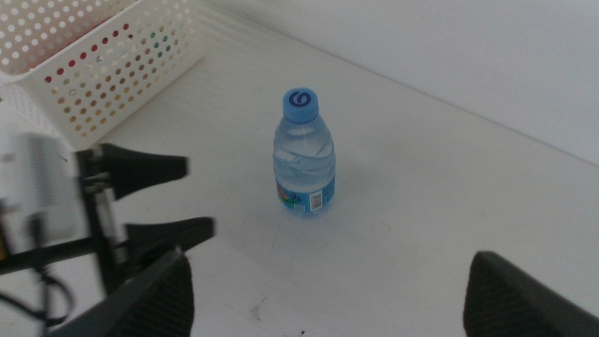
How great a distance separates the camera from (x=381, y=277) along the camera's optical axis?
473 mm

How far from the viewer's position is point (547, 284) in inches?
18.29

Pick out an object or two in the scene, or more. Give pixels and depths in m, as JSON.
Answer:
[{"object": "bottle", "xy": [305, 164], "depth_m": 0.425}, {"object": "dustbin", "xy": [106, 46], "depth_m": 0.520}]

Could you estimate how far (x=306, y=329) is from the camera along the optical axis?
444mm

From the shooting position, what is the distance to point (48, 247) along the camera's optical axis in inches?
12.73

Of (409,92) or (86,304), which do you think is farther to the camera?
(409,92)

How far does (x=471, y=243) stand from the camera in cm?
49.4

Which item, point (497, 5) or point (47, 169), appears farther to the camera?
point (497, 5)

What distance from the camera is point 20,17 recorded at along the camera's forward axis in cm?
59.8

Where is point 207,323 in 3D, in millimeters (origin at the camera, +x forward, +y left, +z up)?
(450, 91, -153)

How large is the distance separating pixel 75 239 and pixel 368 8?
0.440m

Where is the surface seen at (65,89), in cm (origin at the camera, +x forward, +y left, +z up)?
(50.3, 25.9, 8.8)

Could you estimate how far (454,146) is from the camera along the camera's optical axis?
575 mm

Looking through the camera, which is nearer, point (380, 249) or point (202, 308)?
point (202, 308)

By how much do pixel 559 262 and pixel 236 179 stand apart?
0.369m

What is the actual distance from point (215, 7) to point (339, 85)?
0.265 metres

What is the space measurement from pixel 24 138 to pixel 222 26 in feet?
1.588

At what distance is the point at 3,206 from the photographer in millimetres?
316
